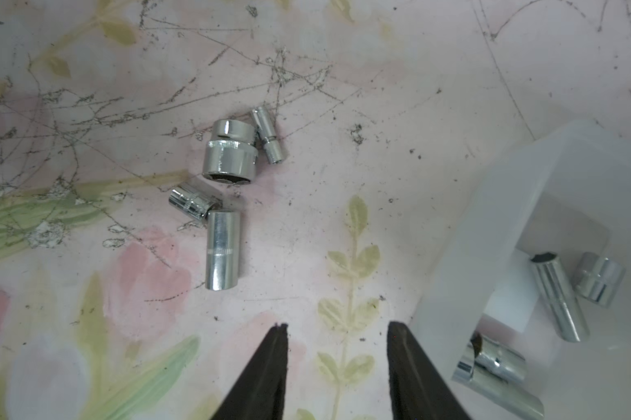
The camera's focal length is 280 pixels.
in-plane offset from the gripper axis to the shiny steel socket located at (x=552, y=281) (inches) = right: 5.2; down: 1.5
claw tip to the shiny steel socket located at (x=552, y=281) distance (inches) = 5.9
